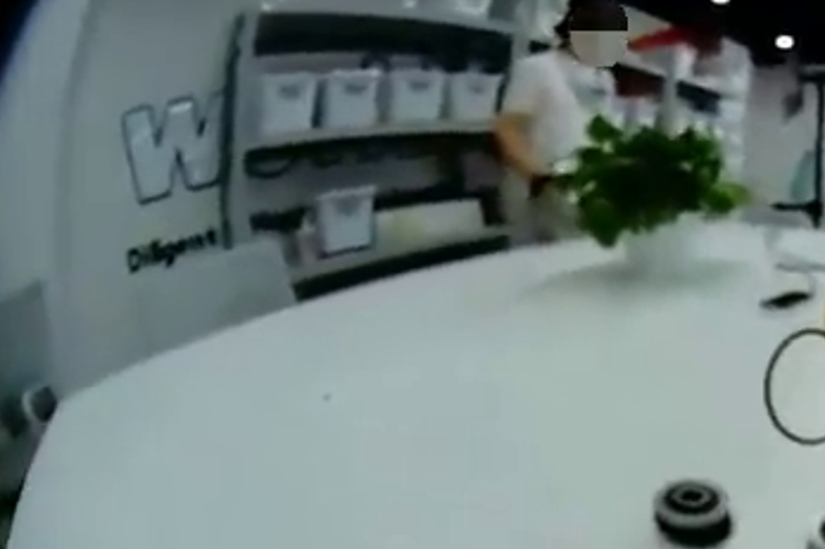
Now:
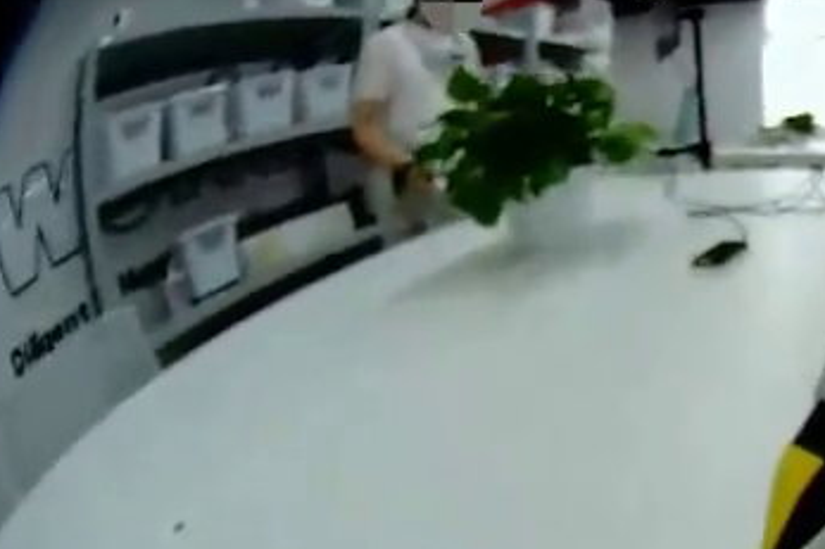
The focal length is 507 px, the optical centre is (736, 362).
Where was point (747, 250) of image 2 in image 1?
[810, 301]
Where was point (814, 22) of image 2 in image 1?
out of view
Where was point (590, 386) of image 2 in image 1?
[655, 369]
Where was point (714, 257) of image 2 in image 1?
[780, 303]
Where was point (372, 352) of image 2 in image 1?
[499, 324]
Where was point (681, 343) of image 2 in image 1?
[728, 355]
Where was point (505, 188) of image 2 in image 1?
[623, 219]
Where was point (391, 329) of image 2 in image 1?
[516, 311]
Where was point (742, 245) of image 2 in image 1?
[807, 297]
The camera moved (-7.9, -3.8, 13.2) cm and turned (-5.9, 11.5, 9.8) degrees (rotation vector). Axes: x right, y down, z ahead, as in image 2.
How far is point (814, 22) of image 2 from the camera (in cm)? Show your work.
In image 1: out of view, so can't triangulate
Estimated depth ≈ 420.2 cm
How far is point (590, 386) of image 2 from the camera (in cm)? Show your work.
In image 1: (655, 369)
Lens distortion: small
Corrected for the turn = (655, 369) rotated by (5.9, -11.5, -9.8) degrees = (544, 339)
Parallax in y = 339 - 386 = -47 px
Pixels from centre = 339 - 362 = -23 px
Depth = (focal length × move down - pixels from centre × move ahead) / parallax = (507 × (-3.8) - (-23) × 13.2) / (-47) = (-1926.6 - (-303.6)) / (-47) = -1623 / (-47) = 34.5 cm
